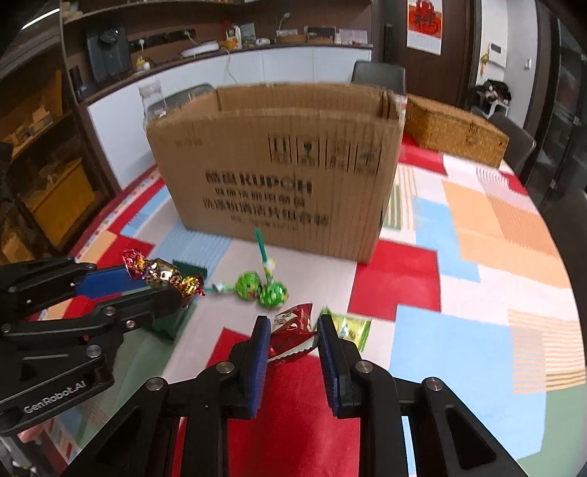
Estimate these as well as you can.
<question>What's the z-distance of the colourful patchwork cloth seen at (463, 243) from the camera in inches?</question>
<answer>10.0 inches</answer>
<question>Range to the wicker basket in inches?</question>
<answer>15.5 inches</answer>
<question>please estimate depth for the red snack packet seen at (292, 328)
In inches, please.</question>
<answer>4.7 inches</answer>
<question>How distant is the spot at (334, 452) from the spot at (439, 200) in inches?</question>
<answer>14.0 inches</answer>
